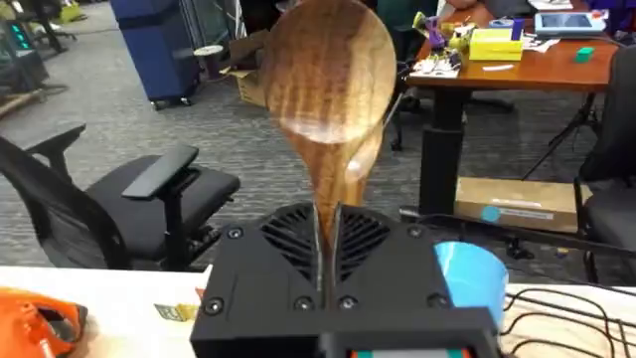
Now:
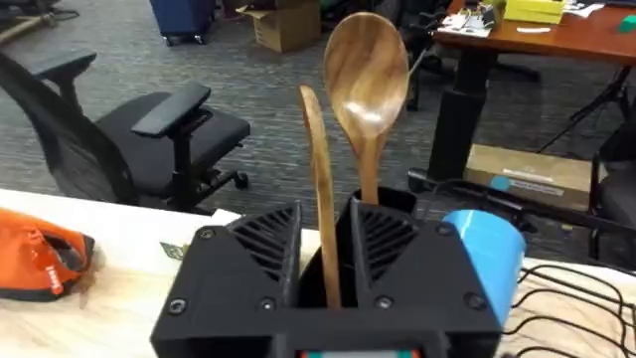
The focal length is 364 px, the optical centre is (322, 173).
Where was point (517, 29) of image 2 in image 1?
[483, 68]
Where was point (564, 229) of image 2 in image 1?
[560, 252]
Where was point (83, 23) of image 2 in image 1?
[72, 96]
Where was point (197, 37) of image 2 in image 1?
[183, 99]
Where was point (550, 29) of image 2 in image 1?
[513, 65]
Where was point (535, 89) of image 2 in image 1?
[511, 120]
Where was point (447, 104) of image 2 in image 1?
[428, 142]
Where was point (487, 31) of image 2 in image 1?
[455, 72]
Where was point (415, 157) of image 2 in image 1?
[406, 195]
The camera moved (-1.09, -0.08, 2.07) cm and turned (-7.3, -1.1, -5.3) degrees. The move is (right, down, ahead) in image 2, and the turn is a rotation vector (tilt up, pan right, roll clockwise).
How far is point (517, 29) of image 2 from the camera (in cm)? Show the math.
Match in image 1: (483, 68)
Lens distortion: small
Corrected for the turn = (483, 68) rotated by (7.3, 1.1, 5.3) degrees = (511, 31)
Disparity in x = 511 - 517 = -6 px, too small to triangulate
Depth ≈ 116.5 cm
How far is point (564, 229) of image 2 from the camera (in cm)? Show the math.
Match in image 1: (560, 252)
Lens distortion: small
Corrected for the turn = (560, 252) rotated by (7.3, 1.1, 5.3) degrees = (558, 227)
Disparity in x = 558 - 564 = -6 px, too small to triangulate
Depth ≈ 153.4 cm
